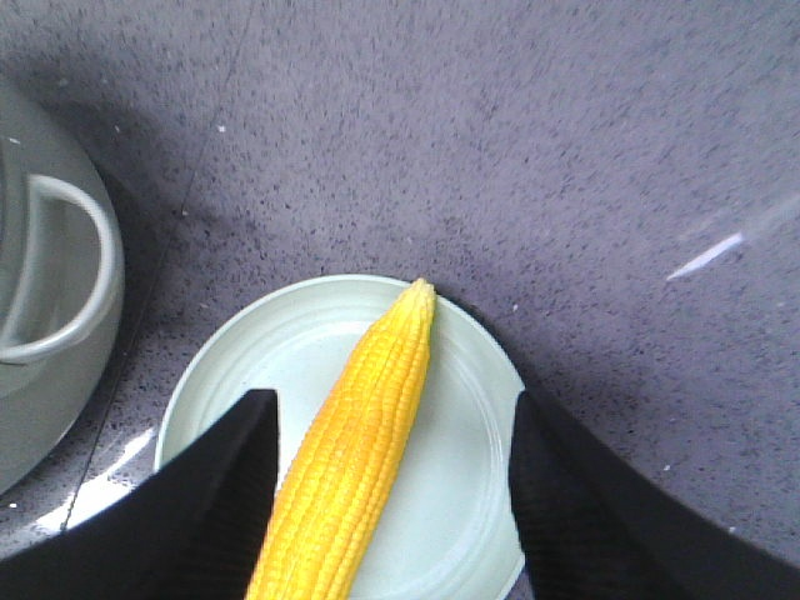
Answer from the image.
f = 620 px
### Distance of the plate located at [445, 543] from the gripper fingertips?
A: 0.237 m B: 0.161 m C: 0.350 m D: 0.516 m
A

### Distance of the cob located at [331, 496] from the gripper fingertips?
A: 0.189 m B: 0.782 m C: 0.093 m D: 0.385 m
A

